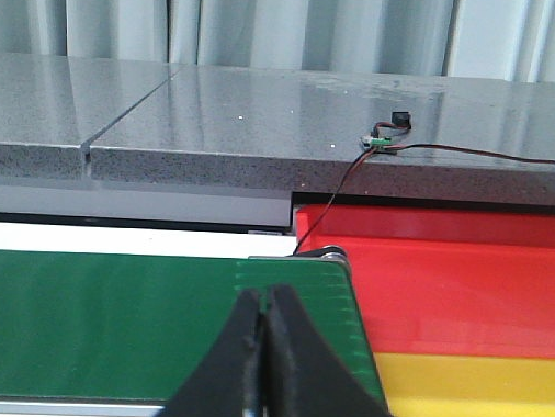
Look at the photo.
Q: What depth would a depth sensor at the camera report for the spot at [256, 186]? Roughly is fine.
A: roughly 58 centimetres
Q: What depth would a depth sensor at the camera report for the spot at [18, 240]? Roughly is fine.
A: roughly 57 centimetres
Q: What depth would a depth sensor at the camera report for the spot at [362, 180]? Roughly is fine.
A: roughly 58 centimetres
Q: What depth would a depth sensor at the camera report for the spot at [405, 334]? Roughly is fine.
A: roughly 45 centimetres
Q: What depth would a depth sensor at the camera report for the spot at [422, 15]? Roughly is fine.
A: roughly 119 centimetres
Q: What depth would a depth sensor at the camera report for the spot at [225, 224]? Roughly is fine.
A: roughly 62 centimetres
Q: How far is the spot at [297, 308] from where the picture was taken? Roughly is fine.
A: roughly 10 centimetres
